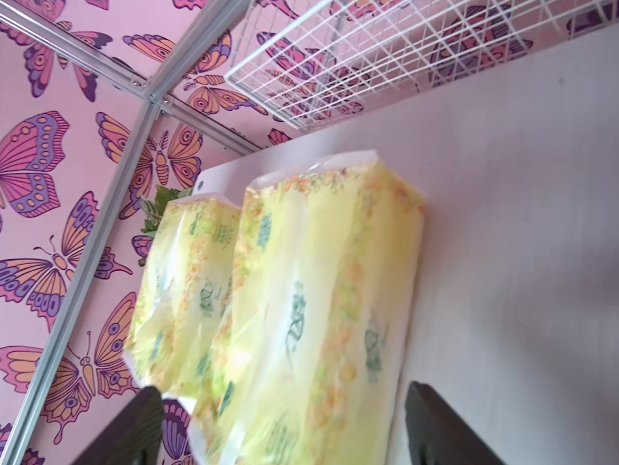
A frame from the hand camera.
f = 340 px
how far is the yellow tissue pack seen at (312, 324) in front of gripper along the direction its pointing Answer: 2.8cm
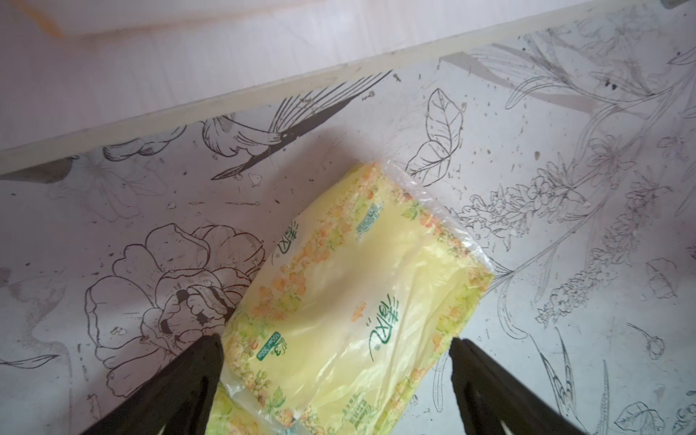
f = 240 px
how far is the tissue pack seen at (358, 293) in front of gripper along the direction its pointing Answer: 2.9cm
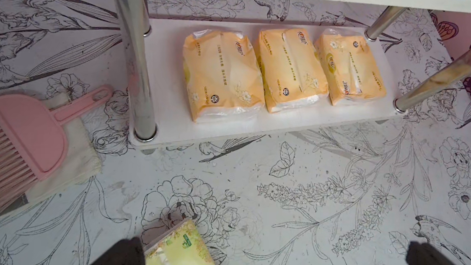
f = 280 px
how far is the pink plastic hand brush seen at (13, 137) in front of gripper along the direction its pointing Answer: 24.1cm
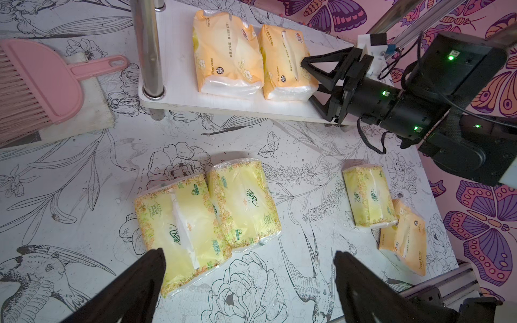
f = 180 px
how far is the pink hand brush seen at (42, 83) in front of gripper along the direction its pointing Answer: 20.9cm
